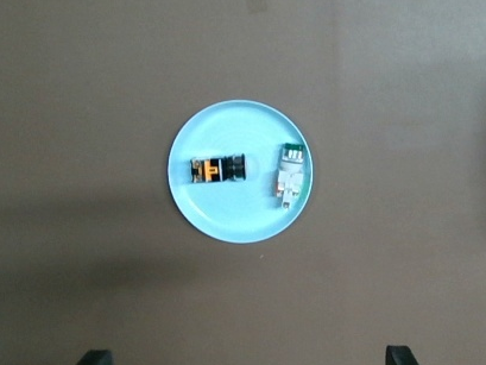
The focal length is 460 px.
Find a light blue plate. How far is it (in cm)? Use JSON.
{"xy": [239, 213], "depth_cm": 61.3}
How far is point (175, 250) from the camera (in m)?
0.627
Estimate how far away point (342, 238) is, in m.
0.625
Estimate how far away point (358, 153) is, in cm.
60.3
